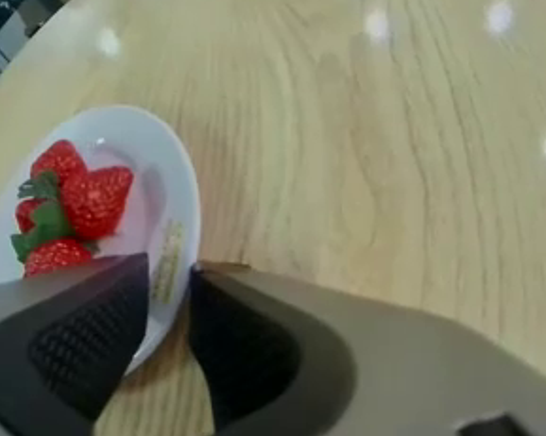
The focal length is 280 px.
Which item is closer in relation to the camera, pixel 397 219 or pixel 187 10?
pixel 397 219

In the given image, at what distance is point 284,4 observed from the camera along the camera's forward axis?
0.418 feet

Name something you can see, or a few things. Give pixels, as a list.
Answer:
- strawberries (70, 201)

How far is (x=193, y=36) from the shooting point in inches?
5.40

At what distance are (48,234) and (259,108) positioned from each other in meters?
0.11

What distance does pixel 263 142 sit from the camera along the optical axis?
0.354ft

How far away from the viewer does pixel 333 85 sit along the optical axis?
10.8 centimetres

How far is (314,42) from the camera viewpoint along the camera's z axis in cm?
11.6

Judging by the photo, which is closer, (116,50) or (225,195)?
(225,195)

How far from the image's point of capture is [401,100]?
10.0cm

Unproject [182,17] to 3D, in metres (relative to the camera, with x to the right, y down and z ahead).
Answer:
(-0.052, -0.126, 0.147)

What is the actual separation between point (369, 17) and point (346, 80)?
38 millimetres

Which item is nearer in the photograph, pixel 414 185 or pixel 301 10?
pixel 414 185

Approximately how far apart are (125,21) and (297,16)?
0.14m

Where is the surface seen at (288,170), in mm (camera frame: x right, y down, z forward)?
(6, -16, 103)

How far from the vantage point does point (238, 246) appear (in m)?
0.10

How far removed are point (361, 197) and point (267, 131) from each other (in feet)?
0.14

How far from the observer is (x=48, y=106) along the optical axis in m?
0.15
